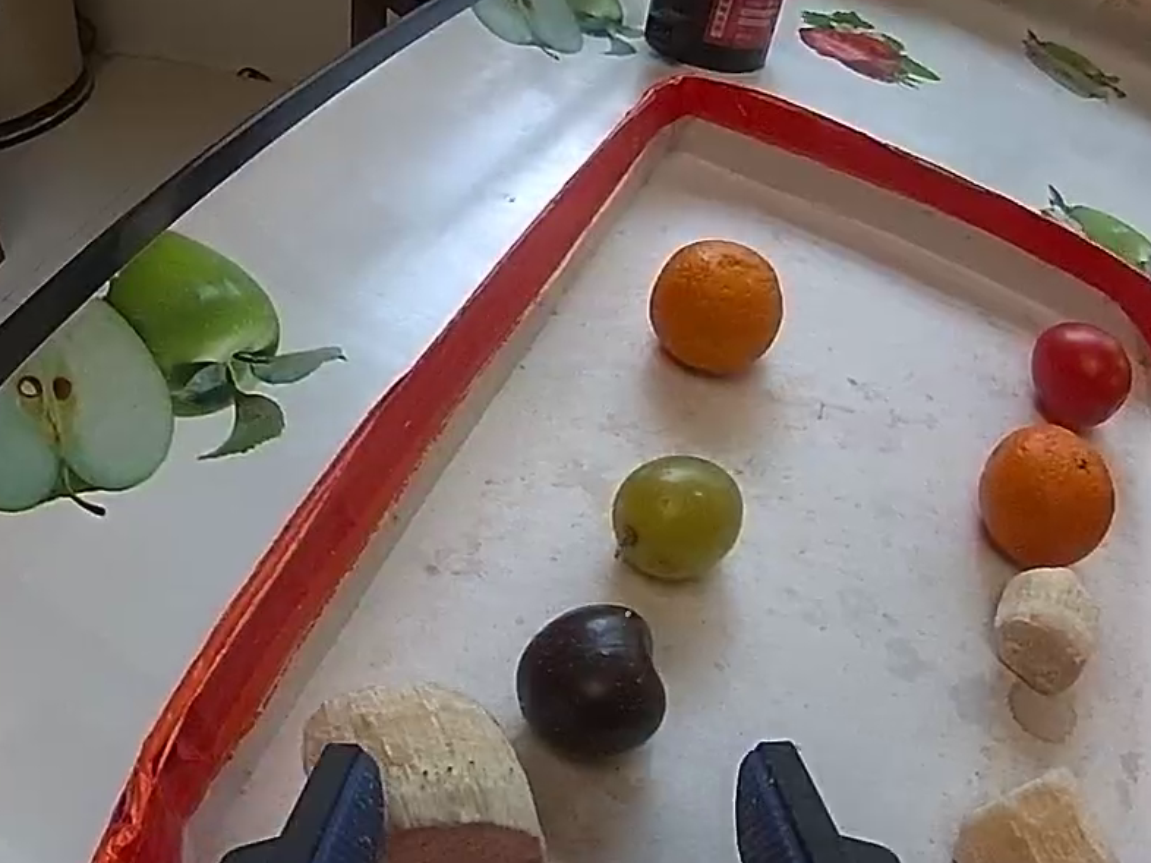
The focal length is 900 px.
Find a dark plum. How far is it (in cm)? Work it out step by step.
Pixel: (589, 679)
Opposite edges: (570, 610), (607, 759)
Apparent size = sqrt((607 - 570)^2 + (759 - 610)^2) = 154 px
Actual size ≈ 2.8 cm
Distance from the camera = focal length * actual size / apparent size = 900 * 2.8 / 154 = 16.4 cm
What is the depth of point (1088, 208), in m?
0.343
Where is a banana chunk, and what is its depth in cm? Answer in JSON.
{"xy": [442, 794], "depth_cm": 13.1}
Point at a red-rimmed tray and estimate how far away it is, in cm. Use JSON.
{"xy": [368, 509], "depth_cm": 17.7}
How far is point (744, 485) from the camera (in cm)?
21.5
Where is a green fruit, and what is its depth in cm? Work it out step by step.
Pixel: (677, 516)
Opposite edges: (611, 513), (742, 526)
Apparent size = sqrt((742 - 611)^2 + (526 - 513)^2) = 132 px
Actual size ≈ 2.8 cm
Distance from the camera = focal length * actual size / apparent size = 900 * 2.8 / 132 = 19.1 cm
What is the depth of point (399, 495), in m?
0.187
